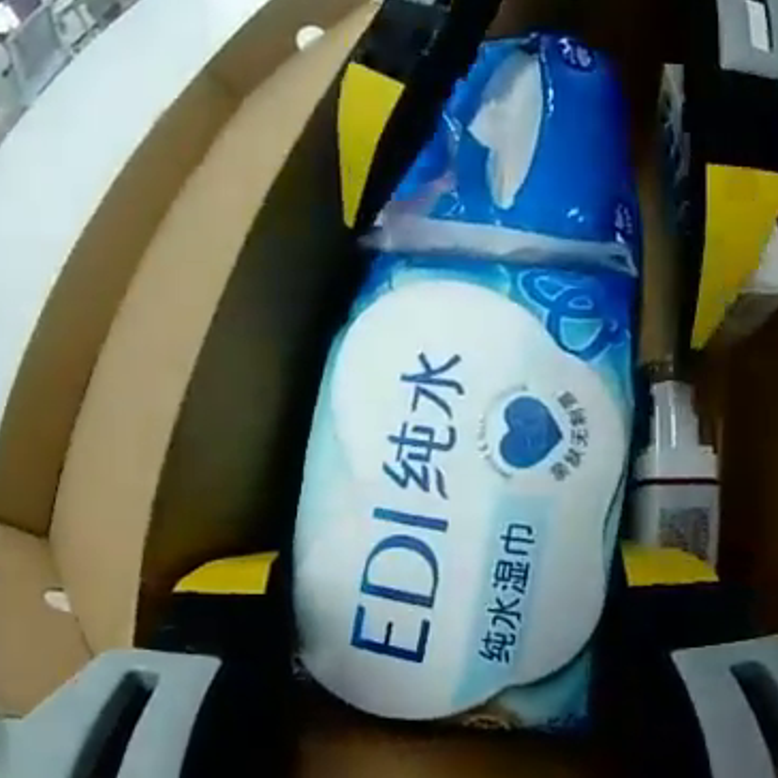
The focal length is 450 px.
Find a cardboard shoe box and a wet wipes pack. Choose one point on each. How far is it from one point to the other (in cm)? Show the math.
Cardboard shoe box: pixel (148, 458), depth ≈ 8.4 cm
Wet wipes pack: pixel (471, 419), depth ≈ 10.3 cm
Gap in the image plane ≈ 7.2 cm
Depth gap = 10.3 − 8.4 = 1.9 cm
Total distance = √(gap in the image plane² + depth gap²) = √(7.2² + 1.9²) = 7.4 cm
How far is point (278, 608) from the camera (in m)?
0.08
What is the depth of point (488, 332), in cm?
11.0
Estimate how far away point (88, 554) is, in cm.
9.5
